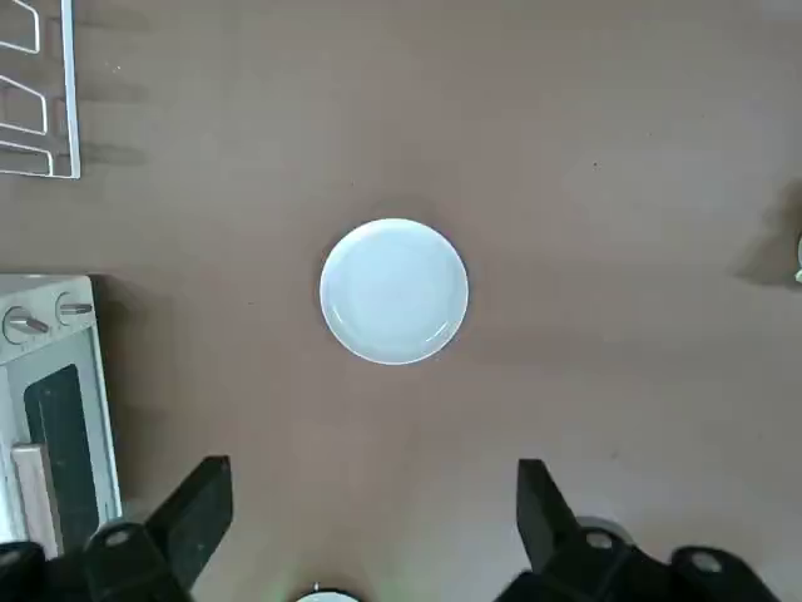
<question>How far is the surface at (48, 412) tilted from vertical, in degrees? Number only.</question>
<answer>4</answer>
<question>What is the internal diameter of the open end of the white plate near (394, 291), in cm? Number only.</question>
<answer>16.6</answer>
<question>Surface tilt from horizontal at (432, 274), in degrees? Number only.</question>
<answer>2</answer>
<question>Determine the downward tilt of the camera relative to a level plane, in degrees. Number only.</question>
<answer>78</answer>
